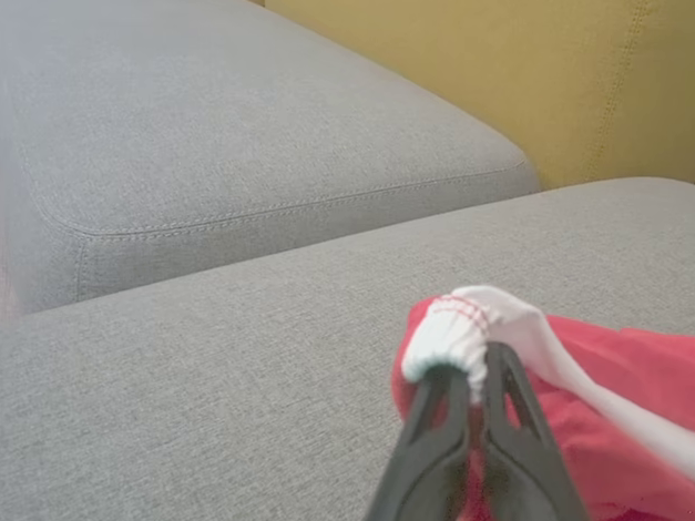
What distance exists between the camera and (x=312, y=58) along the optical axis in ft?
2.94

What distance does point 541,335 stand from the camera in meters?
0.11

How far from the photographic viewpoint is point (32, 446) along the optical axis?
0.24m

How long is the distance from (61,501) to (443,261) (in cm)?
24.6

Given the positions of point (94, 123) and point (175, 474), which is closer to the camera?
point (175, 474)

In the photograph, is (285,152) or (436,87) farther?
(436,87)

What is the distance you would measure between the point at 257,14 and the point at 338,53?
0.29m

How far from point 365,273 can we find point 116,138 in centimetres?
34.6

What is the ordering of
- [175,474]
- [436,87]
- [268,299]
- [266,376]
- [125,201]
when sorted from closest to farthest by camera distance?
[175,474] < [266,376] < [268,299] < [125,201] < [436,87]

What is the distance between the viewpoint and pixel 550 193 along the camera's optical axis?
20.63 inches

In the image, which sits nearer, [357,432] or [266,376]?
[357,432]

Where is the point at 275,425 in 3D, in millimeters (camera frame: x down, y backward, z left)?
(71, -239, 30)

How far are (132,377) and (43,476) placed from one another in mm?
59

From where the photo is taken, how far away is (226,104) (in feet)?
2.16

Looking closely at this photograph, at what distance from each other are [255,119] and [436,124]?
0.22 meters

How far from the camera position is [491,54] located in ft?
2.59

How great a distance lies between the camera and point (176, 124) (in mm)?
612

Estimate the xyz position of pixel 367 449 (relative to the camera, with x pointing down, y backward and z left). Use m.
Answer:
(0.079, -0.225, -0.008)

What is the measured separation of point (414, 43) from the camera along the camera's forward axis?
955 millimetres

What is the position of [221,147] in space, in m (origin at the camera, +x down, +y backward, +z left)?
(-0.107, -0.575, 0.117)

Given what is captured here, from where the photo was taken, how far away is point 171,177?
0.53 metres

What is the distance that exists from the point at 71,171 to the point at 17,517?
401mm

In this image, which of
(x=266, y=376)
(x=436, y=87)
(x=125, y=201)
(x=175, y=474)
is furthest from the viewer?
(x=436, y=87)
